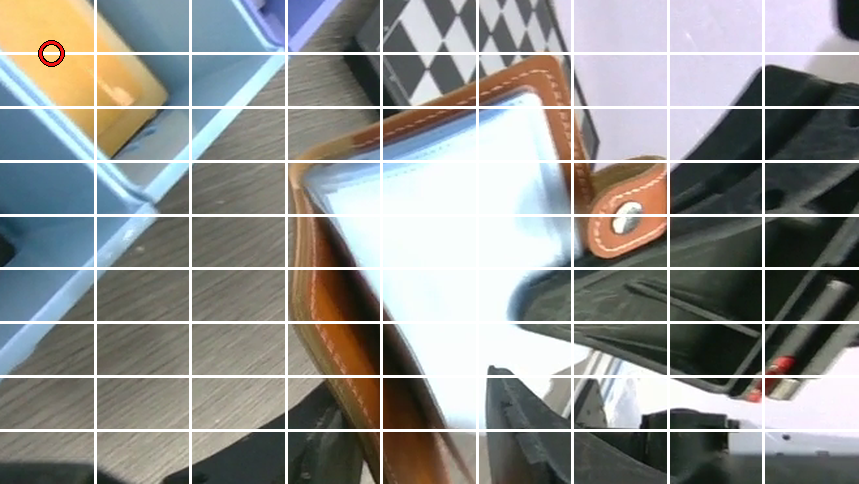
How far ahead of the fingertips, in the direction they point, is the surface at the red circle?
roughly 8.7 cm
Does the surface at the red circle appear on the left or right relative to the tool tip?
left
